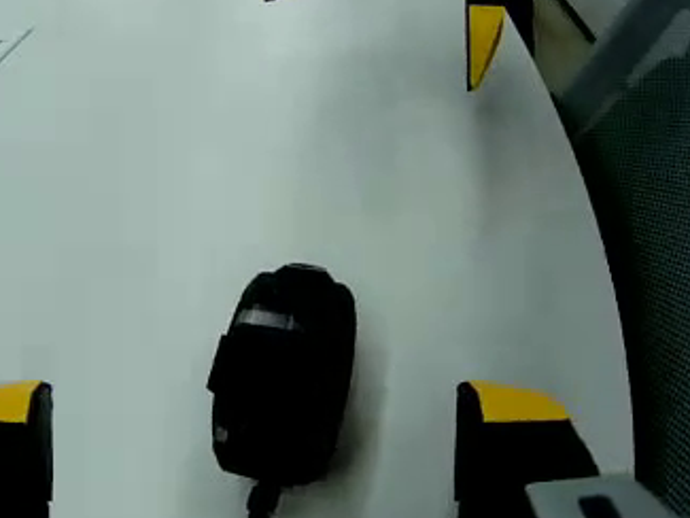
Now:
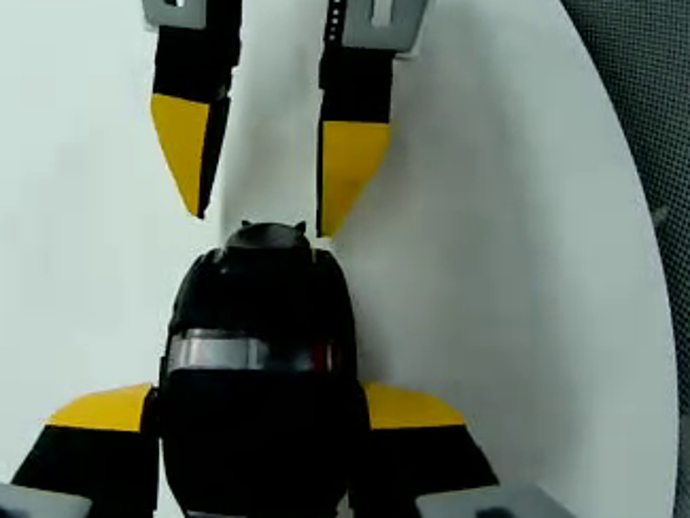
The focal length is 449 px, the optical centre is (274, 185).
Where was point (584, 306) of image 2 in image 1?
[553, 377]
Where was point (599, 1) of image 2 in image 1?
[615, 138]
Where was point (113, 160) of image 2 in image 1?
[196, 215]
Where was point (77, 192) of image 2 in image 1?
[164, 233]
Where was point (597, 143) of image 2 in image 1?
[584, 251]
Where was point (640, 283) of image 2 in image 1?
[607, 365]
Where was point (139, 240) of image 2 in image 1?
[208, 276]
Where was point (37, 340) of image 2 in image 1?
[108, 335]
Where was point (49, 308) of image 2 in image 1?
[125, 313]
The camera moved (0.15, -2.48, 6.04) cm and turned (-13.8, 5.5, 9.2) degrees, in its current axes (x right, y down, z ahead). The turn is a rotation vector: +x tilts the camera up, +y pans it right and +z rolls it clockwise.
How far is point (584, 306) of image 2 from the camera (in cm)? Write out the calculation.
Same point in image 1: (553, 377)
Lens distortion: too large to triangulate
Depth by eye ≈ 16.2 cm
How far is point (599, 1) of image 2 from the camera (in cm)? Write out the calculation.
Same point in image 1: (615, 138)
Lens distortion: too large to triangulate
Depth by eye ≈ 24.5 cm
